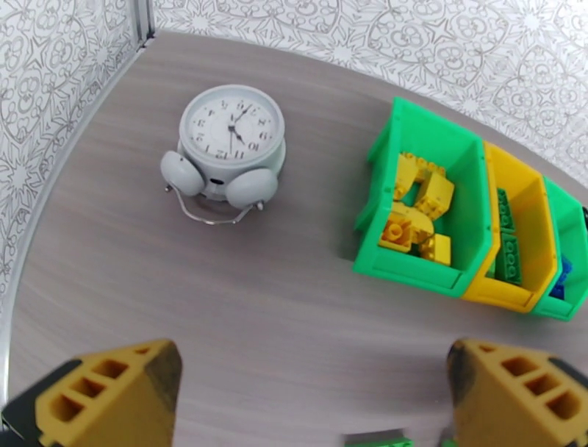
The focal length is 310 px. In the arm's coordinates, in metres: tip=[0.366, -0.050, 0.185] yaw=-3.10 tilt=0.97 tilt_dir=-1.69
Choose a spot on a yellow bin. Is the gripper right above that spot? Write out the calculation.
Yellow bin: at (500, 295)
Where the gripper would land: (263, 360)
Gap right in the image ≈ 0.239 m
Gap up in the image ≈ 0.048 m
Image right, in the arm's axes = (cos(yaw), sin(yaw)) = (cos(-3.10), sin(-3.10)) = (-0.999, -0.042)
Image up, in the arm's axes = (-sin(yaw), cos(yaw)) = (0.042, -0.999)
Move = gap right * image right + gap up * image up = 0.239 * (-0.999, -0.042) + 0.048 * (0.042, -0.999) = (-0.237, -0.058) m
Target = tip + move = (0.366, -0.050) + (-0.237, -0.058) = (0.129, -0.108) m
Length of the move = sqrt((-0.237)^2 + (-0.058)^2) = 0.244 m
Lined up (within 0.02 m)? 0.244 >= 0.02, so no
